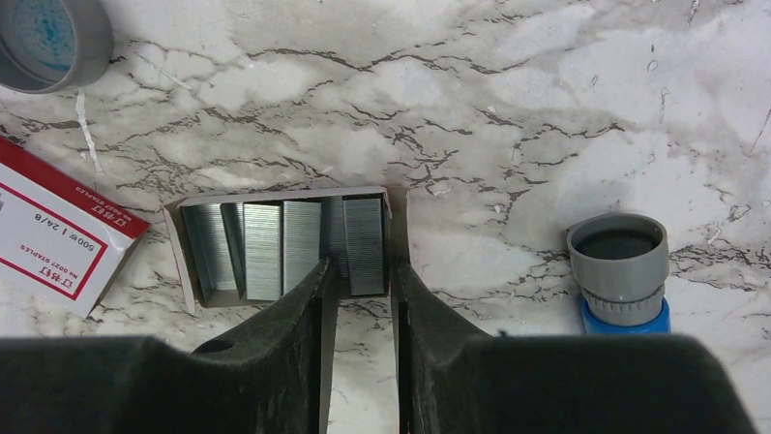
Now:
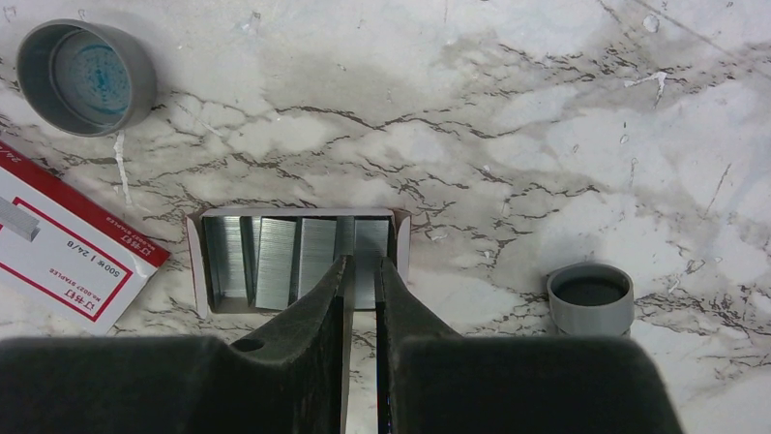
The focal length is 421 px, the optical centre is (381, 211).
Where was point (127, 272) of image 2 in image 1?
[102, 246]
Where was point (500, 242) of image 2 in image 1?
[512, 194]
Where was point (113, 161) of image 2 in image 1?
[76, 124]
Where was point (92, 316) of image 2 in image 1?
[71, 294]
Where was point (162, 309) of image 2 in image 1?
[147, 285]
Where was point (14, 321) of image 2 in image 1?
out of view
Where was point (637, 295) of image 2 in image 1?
[671, 249]
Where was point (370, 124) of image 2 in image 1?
[355, 65]
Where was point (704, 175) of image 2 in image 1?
[750, 104]
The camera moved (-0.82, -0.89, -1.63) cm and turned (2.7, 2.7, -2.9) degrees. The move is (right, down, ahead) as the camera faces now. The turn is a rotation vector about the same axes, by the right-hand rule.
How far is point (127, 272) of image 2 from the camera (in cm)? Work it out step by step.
In image 1: (102, 246)
Lens distortion: small
Corrected for the turn = (102, 246) rotated by (-2.7, -2.7, 2.9) degrees = (69, 252)
Parallax in x = 69 − 127 = -58 px
Pixels from centre = 69 − 381 = -312 px
Depth = (focal length × move right − pixels from centre × move ahead) ÷ parallax = (421 × (-0.82) − (-312) × (-1.63)) ÷ (-58) = (-345.22 − 508.56) ÷ (-58) = -853.78 ÷ (-58) = 14.7 cm
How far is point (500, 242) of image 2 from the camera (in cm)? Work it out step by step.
In image 1: (512, 194)
Lens distortion: small
Corrected for the turn = (512, 194) rotated by (-2.7, -2.7, 2.9) degrees = (491, 220)
Parallax in y = 220 − 242 = -22 px
Pixels from centre = 220 − 211 = 9 px
Depth = (focal length × move down − pixels from centre × move ahead) ÷ parallax = (421 × (-0.89) − 9 × (-1.63)) ÷ (-22) = (-374.69 − (-14.67)) ÷ (-22) = -360.02 ÷ (-22) = 16.4 cm
